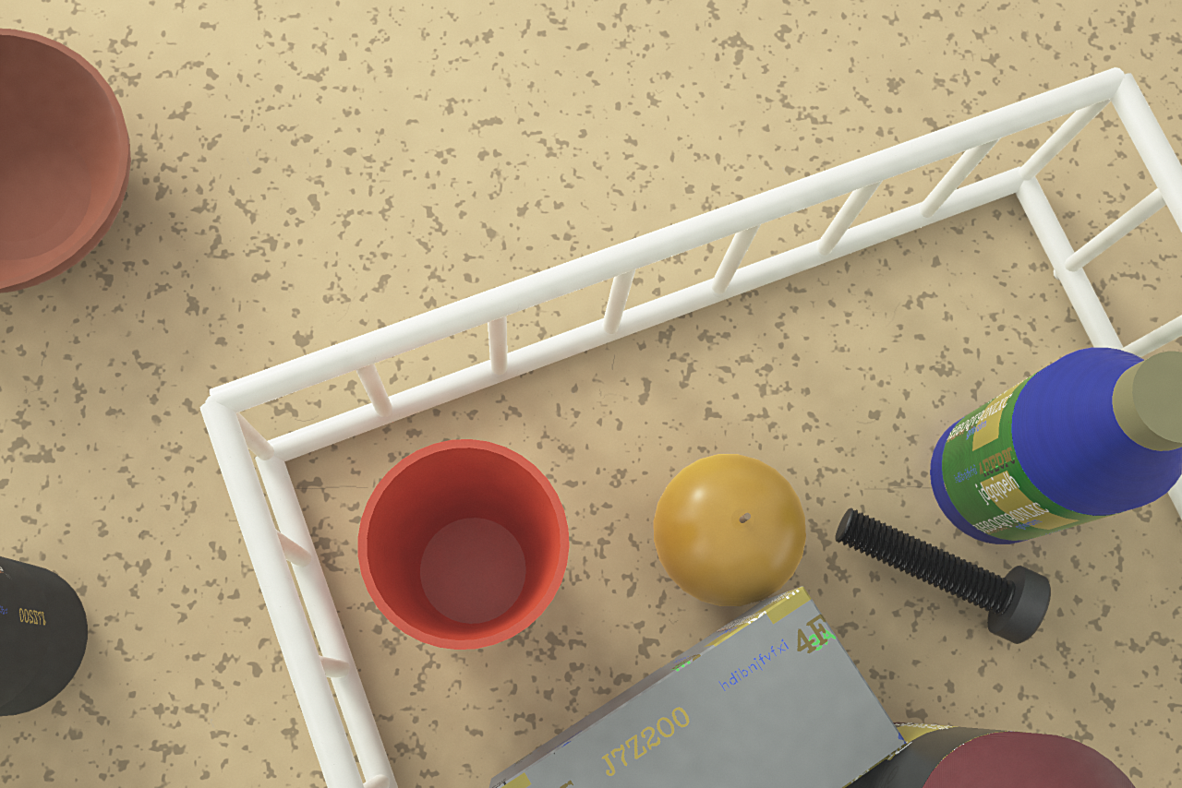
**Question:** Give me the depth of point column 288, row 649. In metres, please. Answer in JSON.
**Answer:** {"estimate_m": 0.385}

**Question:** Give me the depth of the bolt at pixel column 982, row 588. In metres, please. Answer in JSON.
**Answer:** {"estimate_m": 0.486}

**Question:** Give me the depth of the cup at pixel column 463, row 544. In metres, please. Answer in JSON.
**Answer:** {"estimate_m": 0.494}

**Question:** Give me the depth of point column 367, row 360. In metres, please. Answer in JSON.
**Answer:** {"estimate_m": 0.412}

